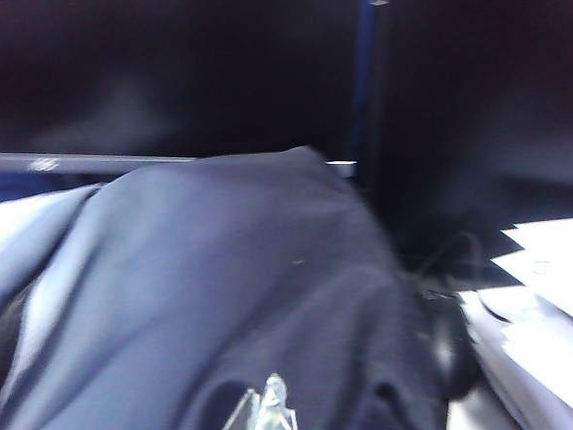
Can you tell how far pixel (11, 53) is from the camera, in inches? approx. 17.1 inches
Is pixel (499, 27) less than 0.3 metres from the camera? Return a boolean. false
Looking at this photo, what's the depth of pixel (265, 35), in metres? approx. 0.420 metres
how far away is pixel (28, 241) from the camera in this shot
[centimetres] approx. 28.9 centimetres
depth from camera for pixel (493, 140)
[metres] approx. 0.414 metres
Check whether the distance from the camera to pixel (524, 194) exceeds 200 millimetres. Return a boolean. true
